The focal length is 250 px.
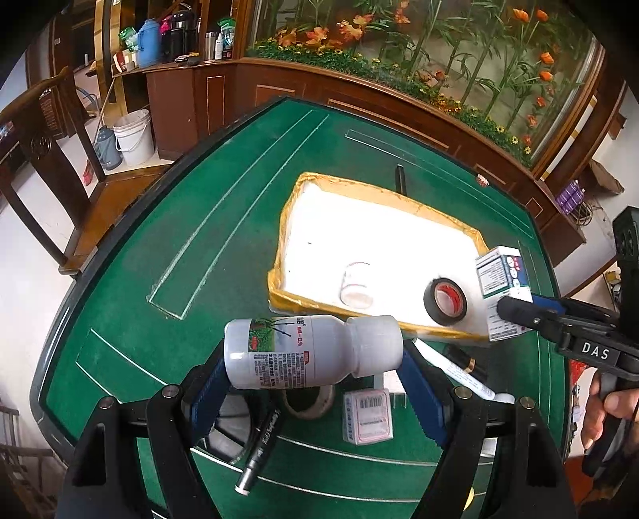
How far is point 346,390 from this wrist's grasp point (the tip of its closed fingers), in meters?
0.11

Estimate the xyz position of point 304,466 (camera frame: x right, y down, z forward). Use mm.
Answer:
(-10, 168, 166)

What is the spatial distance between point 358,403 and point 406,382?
95 millimetres

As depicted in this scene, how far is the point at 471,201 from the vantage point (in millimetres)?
440

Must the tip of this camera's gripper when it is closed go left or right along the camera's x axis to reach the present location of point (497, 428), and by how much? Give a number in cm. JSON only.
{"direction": "right", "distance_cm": 6.3}

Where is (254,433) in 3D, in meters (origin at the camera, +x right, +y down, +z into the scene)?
(-0.050, 0.129, 0.163)

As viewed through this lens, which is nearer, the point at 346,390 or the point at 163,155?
the point at 346,390

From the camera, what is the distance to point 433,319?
0.855 ft

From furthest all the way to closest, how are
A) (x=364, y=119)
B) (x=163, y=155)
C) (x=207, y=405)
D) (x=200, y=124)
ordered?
(x=163, y=155) → (x=200, y=124) → (x=364, y=119) → (x=207, y=405)

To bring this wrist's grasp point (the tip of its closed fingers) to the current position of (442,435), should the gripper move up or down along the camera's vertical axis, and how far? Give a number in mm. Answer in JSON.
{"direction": "down", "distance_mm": 18}

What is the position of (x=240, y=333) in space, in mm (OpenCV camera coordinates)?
(-31, 24, 94)

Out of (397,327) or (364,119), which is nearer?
(397,327)

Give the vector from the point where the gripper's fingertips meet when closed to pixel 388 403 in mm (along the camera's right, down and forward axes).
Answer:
(61, 72, 47)

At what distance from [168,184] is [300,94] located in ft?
3.65

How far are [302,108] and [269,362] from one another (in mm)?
613

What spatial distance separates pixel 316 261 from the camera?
273mm

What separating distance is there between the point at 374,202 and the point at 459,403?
0.30 m

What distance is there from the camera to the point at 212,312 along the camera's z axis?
224 mm

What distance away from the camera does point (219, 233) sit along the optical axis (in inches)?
10.75

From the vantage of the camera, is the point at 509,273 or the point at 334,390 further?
the point at 334,390

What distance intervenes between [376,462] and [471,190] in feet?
1.87

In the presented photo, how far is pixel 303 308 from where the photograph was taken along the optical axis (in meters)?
0.20

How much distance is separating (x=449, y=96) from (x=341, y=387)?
1.36 metres

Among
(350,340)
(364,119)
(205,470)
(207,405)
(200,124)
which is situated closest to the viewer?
(207,405)

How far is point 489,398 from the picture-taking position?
21.0 cm

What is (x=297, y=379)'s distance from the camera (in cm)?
9.3

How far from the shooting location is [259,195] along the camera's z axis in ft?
1.04
